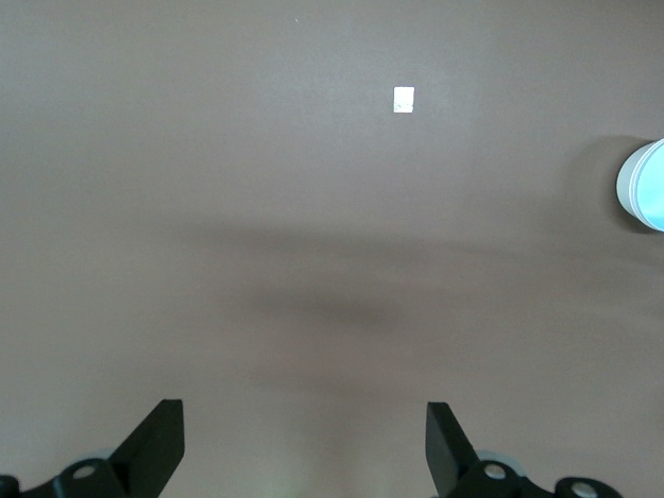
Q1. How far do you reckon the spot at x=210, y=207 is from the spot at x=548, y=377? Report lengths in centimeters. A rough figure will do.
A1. approximately 55 centimeters

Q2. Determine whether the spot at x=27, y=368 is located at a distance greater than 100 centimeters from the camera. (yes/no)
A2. no

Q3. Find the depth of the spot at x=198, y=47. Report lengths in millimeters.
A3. approximately 512 millimeters

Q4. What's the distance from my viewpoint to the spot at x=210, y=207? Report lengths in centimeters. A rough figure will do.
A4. approximately 56 centimeters

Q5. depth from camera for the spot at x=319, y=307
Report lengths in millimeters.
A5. approximately 589 millimeters

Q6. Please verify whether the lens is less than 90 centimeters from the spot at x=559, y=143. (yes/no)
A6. yes

